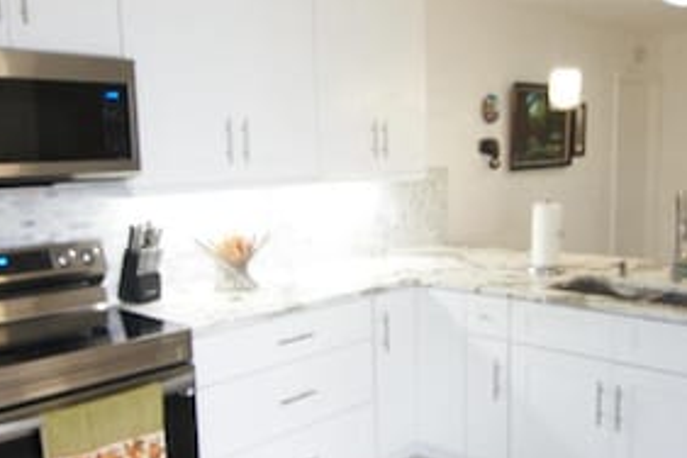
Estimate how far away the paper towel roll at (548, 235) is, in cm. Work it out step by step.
Opposite edges: (547, 200), (544, 269)
Real size ≈ 32.5 cm
Size in the image = √((547 − 544)² + (269 − 200)²) = 69 px
Focal length ≈ 740 px
Distance from the camera = focal length × real size ÷ size in the image = 740 × 32.5 ÷ 69 = 348.6 cm
